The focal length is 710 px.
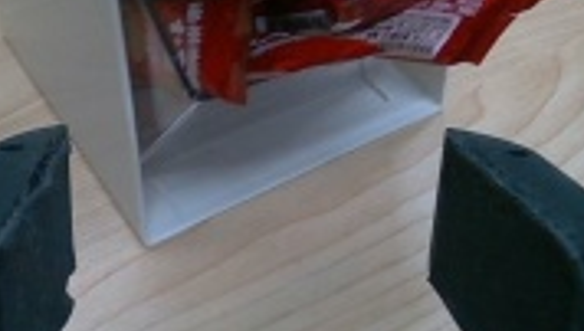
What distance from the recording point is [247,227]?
0.244m

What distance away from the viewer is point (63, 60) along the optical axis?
230mm

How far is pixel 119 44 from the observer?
0.185m

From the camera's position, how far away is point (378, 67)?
0.998 feet

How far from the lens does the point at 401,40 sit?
0.175 m

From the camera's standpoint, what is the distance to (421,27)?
0.176 metres

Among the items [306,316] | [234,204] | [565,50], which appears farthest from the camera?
[565,50]

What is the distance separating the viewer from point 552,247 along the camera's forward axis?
0.080m

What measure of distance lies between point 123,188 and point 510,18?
0.412ft

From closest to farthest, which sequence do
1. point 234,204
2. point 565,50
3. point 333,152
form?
point 234,204 → point 333,152 → point 565,50

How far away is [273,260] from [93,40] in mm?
93

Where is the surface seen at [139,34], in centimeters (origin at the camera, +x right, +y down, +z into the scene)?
(-4.1, -3.5, 18.6)

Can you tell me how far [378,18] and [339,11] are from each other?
0.015 meters

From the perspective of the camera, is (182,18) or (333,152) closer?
(182,18)

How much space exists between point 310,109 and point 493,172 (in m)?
0.193

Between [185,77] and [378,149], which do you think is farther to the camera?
[378,149]

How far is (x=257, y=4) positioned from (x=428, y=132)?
0.436 ft

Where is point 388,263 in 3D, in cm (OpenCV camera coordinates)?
(3.1, 3.3, 24.5)

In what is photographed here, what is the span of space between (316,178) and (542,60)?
132mm

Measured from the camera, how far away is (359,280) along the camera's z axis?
239 millimetres

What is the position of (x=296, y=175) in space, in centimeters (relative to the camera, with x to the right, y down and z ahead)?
(0.1, 0.3, 26.2)

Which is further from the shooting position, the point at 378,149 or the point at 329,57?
the point at 378,149

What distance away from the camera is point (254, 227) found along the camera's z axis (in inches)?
9.63
